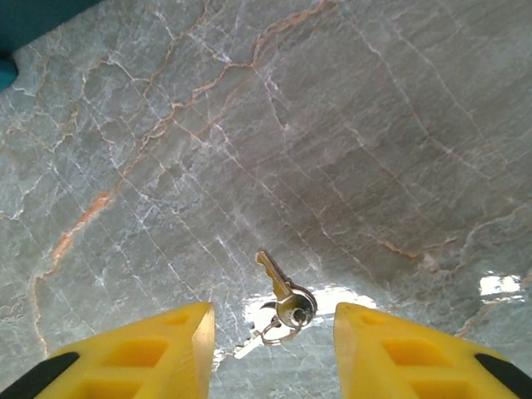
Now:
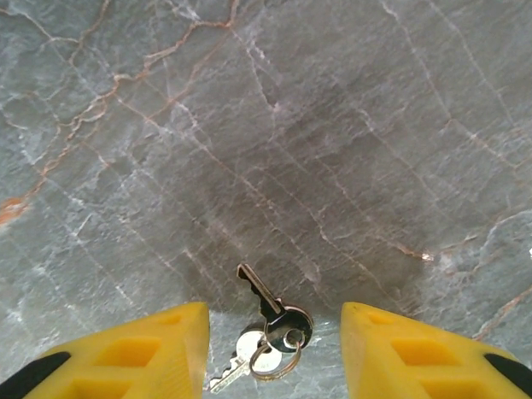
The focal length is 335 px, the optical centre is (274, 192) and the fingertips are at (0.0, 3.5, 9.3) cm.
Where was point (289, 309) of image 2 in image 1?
[295, 292]
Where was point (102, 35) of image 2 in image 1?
[165, 75]
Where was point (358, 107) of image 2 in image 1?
[350, 126]
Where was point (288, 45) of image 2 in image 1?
[295, 79]
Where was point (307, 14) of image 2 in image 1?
[310, 55]
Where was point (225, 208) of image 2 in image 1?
[248, 205]
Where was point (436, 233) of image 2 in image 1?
[420, 234]
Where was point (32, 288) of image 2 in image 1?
[111, 260]
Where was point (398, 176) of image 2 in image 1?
[385, 184]
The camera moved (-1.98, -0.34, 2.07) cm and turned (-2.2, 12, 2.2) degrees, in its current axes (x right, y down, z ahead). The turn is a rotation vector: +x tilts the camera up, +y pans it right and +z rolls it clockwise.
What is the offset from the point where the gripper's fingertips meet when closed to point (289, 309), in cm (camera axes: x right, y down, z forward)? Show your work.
In image 1: (295, 292)
Lens distortion: small
With the camera's turn undone = (295, 292) rotated by (2.2, -12, -2.2) degrees = (228, 279)
Disparity in x = 228 - 289 = -61 px
Pixels from centre = 228 - 274 = -46 px
Depth = (focal length * move right - pixels from centre * move ahead) / disparity = (335 * (-1.98) - (-46) * 2.07) / (-61) = (-663.3 - (-95.22)) / (-61) = -568.08 / (-61) = 9.3 cm
Right of the camera = (x - centre x) * depth / focal length = (289 - 274) * 9.3 / 335 = 0.4 cm
Down from the camera = (y - centre y) * depth / focal length = (309 - 192) * 9.3 / 335 = 3.2 cm
Offset = (right, down, depth) - fingertips = (0.4, 3.2, 9.3) - (0.0, 3.5, 9.3) = (0.4, -0.3, 0.0) cm
Would closing now pinch that exact spot? yes
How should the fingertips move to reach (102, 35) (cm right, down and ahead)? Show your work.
In image 1: (165, 75)
Lens distortion: small
With the camera's turn undone = (165, 75) rotated by (2.2, -12, -2.2) degrees = (73, 54)
Disparity in x = 73 - 102 = -29 px
Pixels from centre = 73 - 274 = -201 px
Depth = (focal length * move right - pixels from centre * move ahead) / disparity = (335 * (-1.98) - (-201) * 2.07) / (-29) = (-663.3 - (-416.07)) / (-29) = -247.23 / (-29) = 8.5 cm
Right of the camera = (x - centre x) * depth / focal length = (102 - 274) * 8.5 / 335 = -4.4 cm
Down from the camera = (y - centre y) * depth / focal length = (35 - 192) * 8.5 / 335 = -4.0 cm
Offset = (right, down, depth) - fingertips = (-4.4, -4.0, 8.5) - (0.0, 3.5, 9.3) = (-4.4, -7.5, -0.8) cm
Would closing now pinch that exact spot? no
